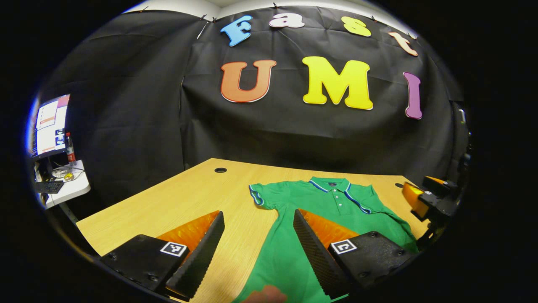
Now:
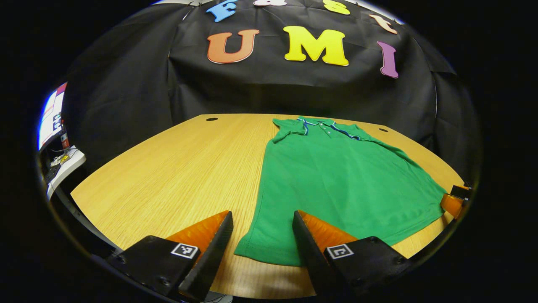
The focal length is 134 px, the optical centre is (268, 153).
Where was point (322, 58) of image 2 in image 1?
[344, 100]
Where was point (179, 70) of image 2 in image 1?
[192, 102]
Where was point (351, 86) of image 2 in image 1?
[373, 135]
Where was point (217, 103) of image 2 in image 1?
[229, 146]
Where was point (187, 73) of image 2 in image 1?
[200, 108]
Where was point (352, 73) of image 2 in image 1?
[375, 118]
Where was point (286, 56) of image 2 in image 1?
[305, 98]
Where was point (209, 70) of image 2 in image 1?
[223, 108]
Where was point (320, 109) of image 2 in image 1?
[338, 162]
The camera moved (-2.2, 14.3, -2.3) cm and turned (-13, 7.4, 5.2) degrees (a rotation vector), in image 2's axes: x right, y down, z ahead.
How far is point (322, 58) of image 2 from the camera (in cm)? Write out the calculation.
Match in image 1: (344, 100)
Lens distortion: too large to triangulate
Estimated depth ≈ 47.1 cm
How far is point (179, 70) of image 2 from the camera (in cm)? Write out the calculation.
Match in image 1: (192, 102)
Lens distortion: too large to triangulate
Estimated depth ≈ 52.9 cm
